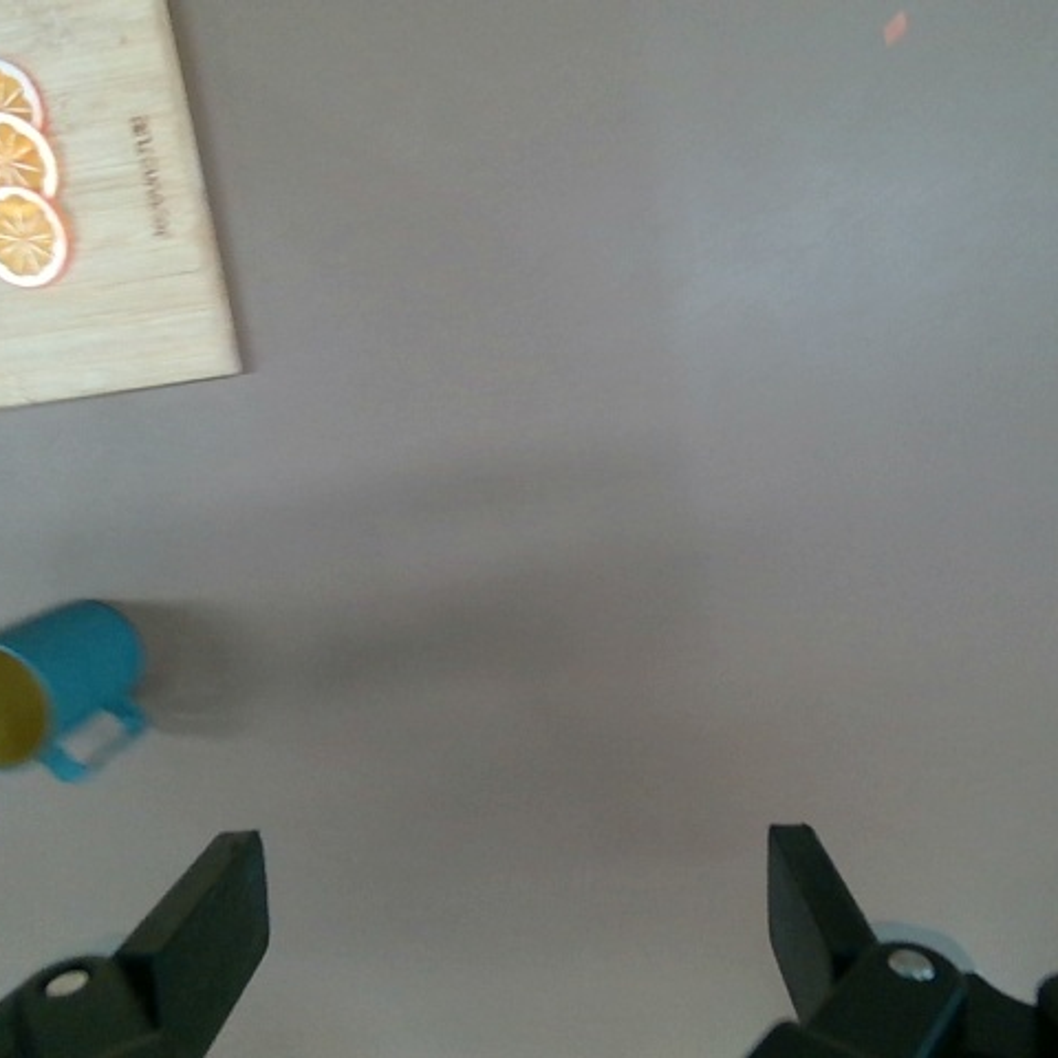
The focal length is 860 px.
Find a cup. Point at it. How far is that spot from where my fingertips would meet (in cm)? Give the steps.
Where the fingertips would meet: at (518, 843), depth: about 16.4 cm
Cup: at (18, 695), depth: about 54.2 cm
Forward = object depth - fingertip depth = 54.2 - 16.4 = 37.8 cm
Right of the fingertips: about -34.6 cm
Down from the fingertips: about 4.5 cm
Total distance = sqrt(forward^2 + right^2 + down^2) = sqrt(37.8^2 + (-34.6)^2 + 4.5^2) = 51.4 cm
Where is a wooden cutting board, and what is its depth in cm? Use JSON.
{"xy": [135, 318], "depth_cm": 51.8}
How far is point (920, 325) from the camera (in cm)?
49.6
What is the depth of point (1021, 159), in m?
0.472
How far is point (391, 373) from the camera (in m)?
0.529
